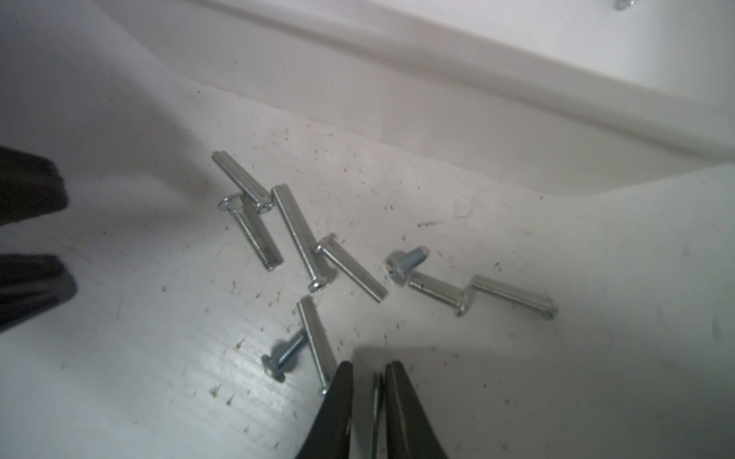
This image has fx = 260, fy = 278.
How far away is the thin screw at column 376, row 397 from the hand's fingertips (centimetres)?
Around 1.0 centimetres

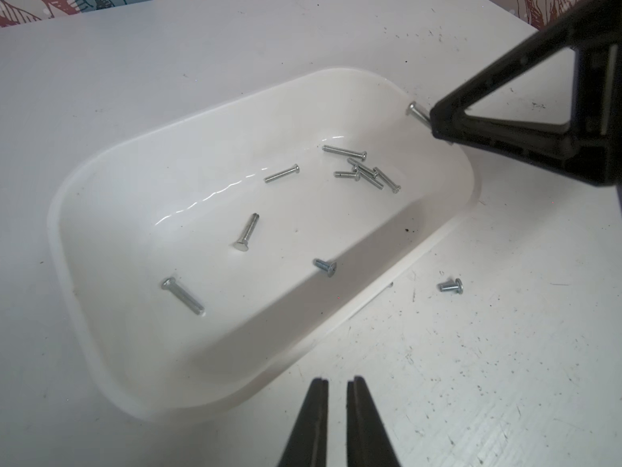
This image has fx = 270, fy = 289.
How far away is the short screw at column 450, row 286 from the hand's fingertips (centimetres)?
Around 15.2 centimetres

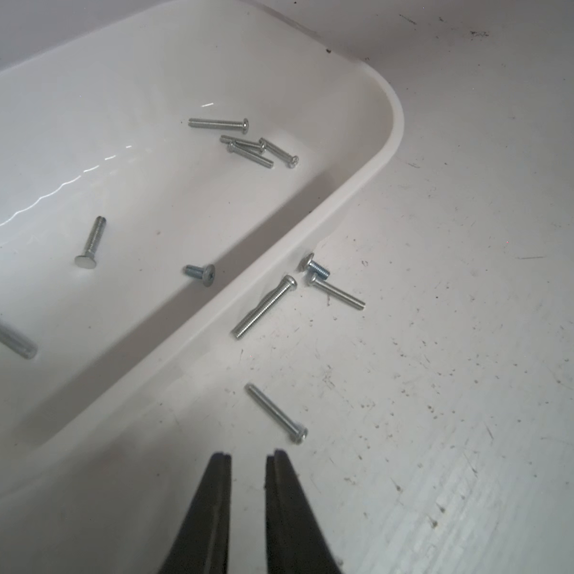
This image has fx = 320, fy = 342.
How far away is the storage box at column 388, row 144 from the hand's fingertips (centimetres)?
Around 13.1 centimetres

